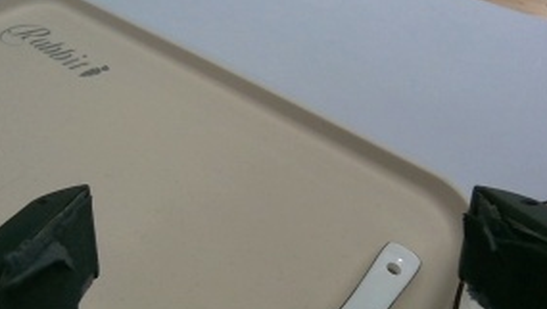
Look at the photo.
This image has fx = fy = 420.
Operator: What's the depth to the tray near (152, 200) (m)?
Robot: approx. 0.210 meters
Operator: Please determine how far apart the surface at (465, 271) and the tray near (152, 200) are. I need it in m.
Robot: approx. 0.159 meters
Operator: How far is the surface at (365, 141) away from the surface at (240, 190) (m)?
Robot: approx. 0.075 meters
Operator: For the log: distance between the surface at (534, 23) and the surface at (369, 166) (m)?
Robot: approx. 0.233 meters
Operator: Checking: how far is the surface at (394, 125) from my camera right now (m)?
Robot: approx. 0.267 meters
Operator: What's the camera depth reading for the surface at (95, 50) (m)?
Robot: approx. 0.295 meters
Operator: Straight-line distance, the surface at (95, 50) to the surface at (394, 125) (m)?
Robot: approx. 0.213 meters
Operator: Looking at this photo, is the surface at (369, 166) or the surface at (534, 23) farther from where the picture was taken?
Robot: the surface at (534, 23)
